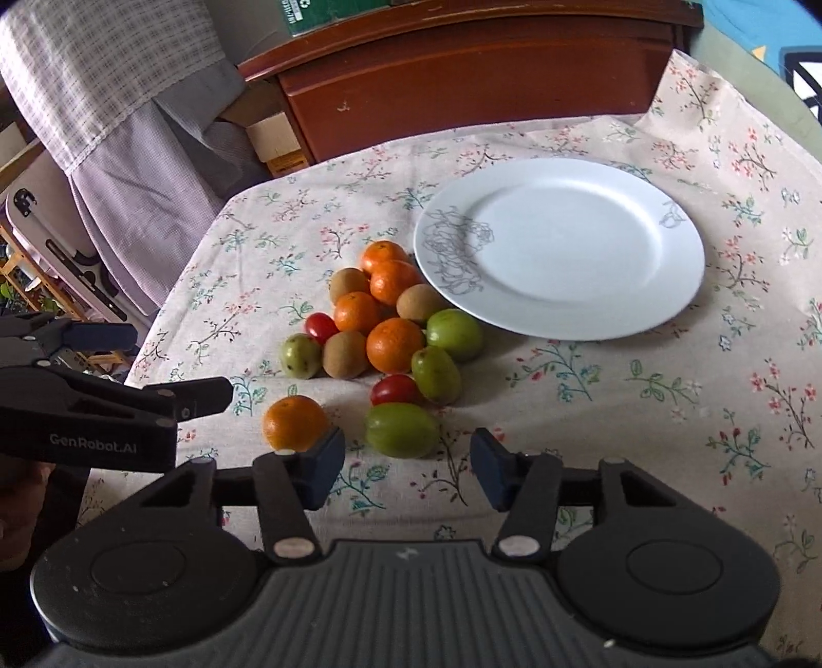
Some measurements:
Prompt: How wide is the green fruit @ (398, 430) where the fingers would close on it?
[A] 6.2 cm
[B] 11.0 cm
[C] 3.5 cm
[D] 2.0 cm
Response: C

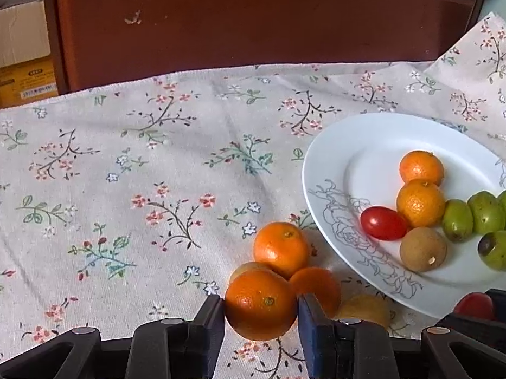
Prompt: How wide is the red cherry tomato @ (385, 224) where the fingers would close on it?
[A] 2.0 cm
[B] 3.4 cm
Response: A

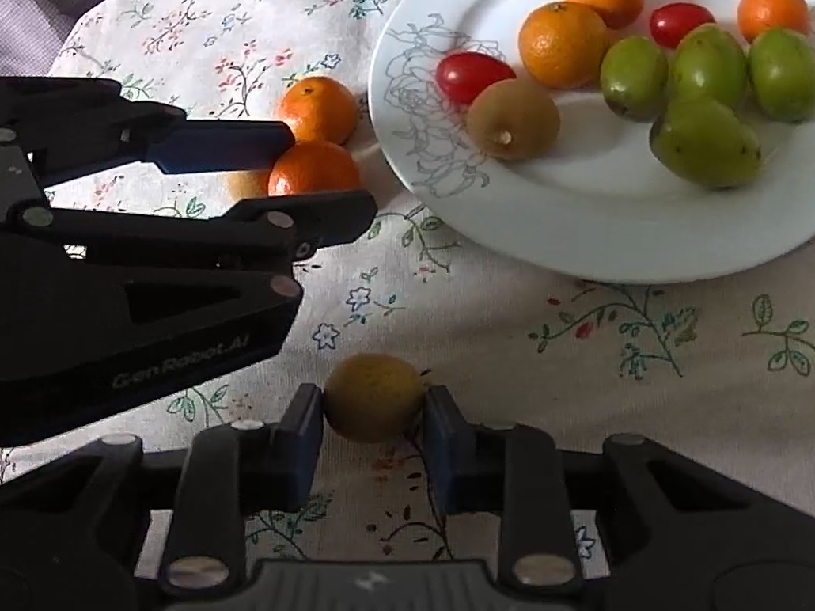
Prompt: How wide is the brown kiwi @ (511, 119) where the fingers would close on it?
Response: 2.9 cm

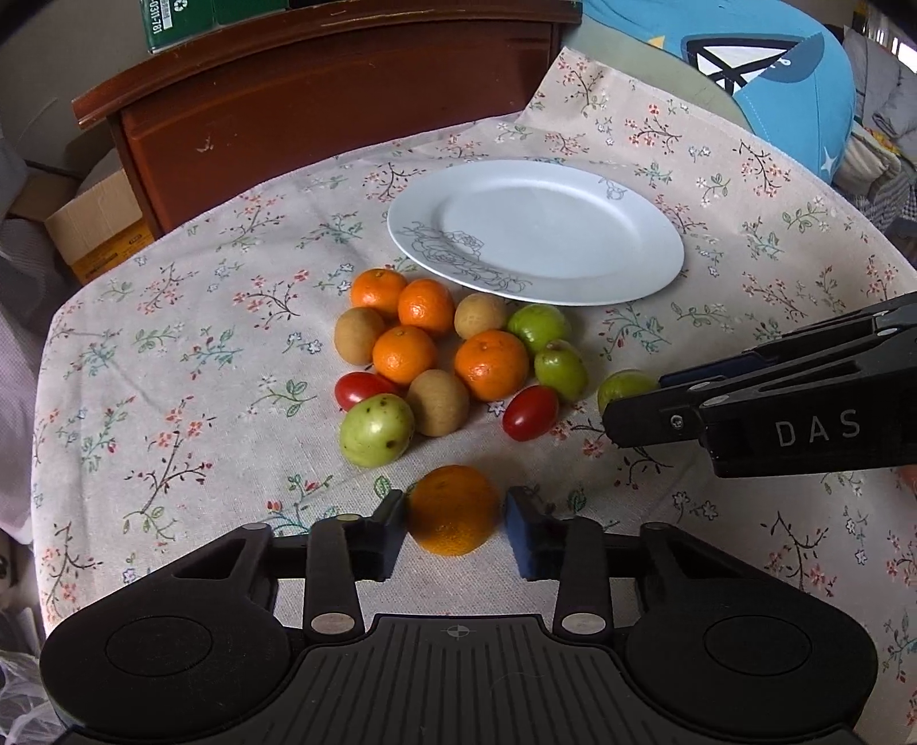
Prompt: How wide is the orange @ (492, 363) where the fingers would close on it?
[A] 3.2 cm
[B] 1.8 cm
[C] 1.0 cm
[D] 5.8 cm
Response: A

